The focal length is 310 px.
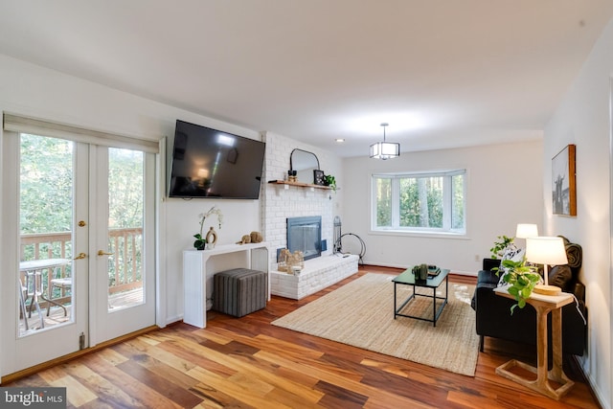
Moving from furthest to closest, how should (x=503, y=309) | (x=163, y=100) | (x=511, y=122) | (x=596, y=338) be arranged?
(x=511, y=122), (x=163, y=100), (x=503, y=309), (x=596, y=338)

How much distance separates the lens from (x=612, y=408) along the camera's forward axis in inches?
70.1

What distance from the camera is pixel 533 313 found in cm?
247

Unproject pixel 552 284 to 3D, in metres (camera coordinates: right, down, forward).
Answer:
(1.99, 0.64, 2.49)

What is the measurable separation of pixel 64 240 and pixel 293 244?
3.14m

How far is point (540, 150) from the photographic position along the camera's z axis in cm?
516

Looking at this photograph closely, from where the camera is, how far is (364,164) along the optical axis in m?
6.83

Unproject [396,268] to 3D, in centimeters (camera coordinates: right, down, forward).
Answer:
(186, 133, 639)

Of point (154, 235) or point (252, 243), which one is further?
point (252, 243)

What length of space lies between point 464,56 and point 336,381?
8.43 feet

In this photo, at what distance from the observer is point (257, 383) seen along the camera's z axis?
2.28 m

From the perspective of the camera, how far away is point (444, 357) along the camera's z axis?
262 centimetres

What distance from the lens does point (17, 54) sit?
2.23m

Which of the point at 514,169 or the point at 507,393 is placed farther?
the point at 514,169

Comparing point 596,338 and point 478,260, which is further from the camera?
point 478,260

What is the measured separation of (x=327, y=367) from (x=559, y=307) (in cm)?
175

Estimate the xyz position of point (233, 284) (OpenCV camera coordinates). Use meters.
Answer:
(-0.87, 0.95, 3.63)

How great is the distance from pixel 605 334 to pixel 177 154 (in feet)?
12.2

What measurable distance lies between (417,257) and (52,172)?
19.2 ft

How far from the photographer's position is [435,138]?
4.94 m

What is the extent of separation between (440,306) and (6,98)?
4.71 m

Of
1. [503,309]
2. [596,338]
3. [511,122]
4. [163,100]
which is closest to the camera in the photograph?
[596,338]

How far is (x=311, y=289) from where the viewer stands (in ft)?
14.8
